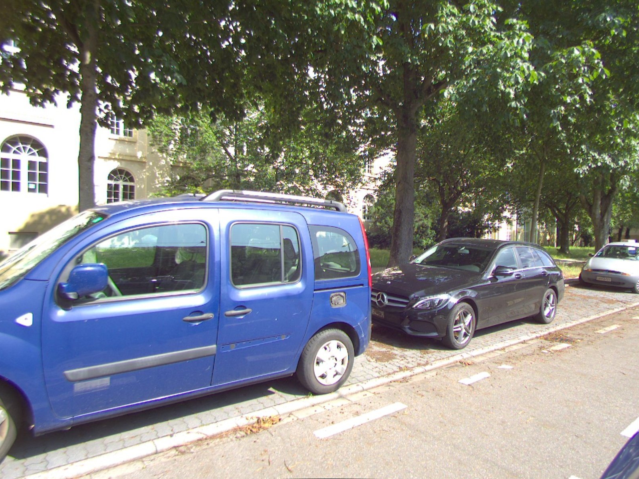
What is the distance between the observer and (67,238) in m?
2.68

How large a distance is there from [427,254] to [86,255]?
18.8ft

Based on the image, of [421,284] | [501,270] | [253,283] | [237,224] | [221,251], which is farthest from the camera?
[501,270]

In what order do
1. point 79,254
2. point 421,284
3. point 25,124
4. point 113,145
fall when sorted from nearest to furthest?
1. point 79,254
2. point 421,284
3. point 25,124
4. point 113,145

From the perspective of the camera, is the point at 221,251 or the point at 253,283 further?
the point at 253,283

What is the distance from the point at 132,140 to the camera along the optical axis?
2407 centimetres

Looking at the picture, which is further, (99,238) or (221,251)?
(221,251)

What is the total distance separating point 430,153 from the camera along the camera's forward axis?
55.1ft

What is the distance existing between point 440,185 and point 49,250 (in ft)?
63.1

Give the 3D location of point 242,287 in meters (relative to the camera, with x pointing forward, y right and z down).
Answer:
(4.61, -0.88, 0.53)

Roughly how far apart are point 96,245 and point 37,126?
667 inches

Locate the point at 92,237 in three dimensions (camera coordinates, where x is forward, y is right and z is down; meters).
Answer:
(2.71, -1.52, -0.01)

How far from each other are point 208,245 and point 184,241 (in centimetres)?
50

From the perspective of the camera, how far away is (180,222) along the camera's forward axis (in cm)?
305

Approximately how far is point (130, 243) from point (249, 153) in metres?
18.1

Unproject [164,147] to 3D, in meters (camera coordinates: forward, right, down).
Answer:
(24.96, -9.62, -5.50)

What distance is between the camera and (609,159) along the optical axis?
12604mm

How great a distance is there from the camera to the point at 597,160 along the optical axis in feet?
43.4

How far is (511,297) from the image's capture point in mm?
6064

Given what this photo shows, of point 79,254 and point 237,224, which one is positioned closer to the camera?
point 79,254

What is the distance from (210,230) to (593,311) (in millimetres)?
8561

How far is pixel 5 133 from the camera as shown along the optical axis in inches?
607

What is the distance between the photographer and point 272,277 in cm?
415
